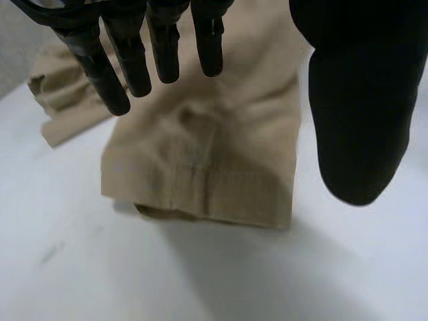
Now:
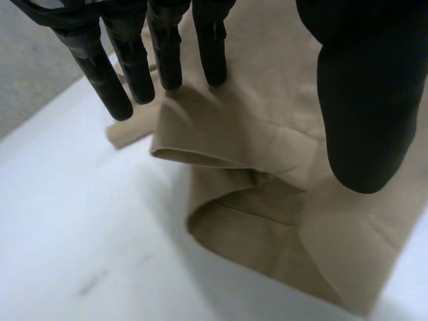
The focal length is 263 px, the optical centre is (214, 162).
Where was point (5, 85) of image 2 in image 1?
out of view
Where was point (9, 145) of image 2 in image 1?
out of view
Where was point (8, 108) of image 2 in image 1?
out of view
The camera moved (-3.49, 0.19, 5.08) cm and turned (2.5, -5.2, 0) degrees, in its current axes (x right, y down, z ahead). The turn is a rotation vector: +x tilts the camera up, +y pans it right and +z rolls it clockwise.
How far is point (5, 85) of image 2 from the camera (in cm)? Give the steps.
Same point in image 1: out of view, so can't triangulate
Estimated depth: about 57.0 cm
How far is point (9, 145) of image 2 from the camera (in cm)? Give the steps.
Same point in image 1: out of view, so can't triangulate
Estimated depth: about 51.8 cm
